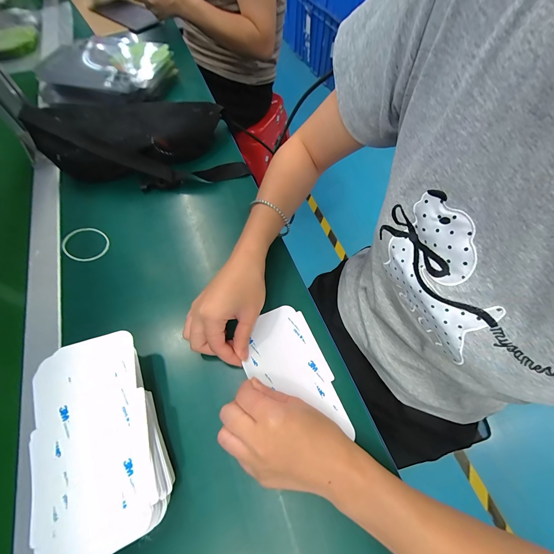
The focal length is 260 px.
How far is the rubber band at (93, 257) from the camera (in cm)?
36.9
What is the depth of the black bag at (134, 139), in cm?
42.0
